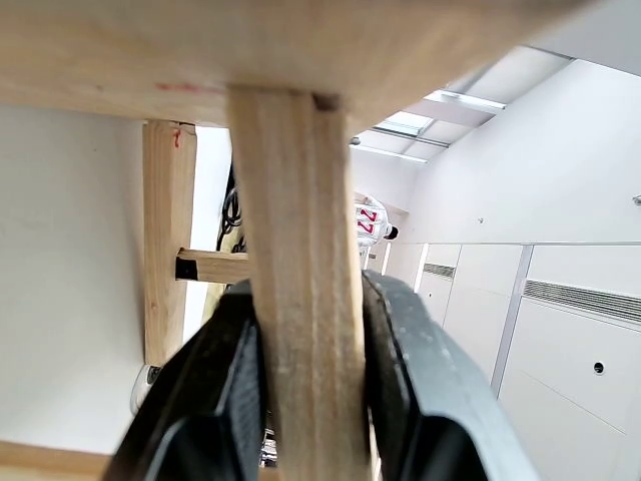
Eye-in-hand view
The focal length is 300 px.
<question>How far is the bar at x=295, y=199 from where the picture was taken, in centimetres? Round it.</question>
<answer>6 centimetres.</answer>
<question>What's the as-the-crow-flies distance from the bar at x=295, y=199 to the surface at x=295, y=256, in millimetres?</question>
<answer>11 millimetres.</answer>
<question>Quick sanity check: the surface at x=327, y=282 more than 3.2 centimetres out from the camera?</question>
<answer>Yes.</answer>
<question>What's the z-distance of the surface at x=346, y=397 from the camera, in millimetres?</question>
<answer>65 millimetres.</answer>
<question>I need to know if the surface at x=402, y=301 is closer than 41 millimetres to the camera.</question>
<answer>No.</answer>
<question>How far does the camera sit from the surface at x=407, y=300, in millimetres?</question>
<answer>68 millimetres.</answer>
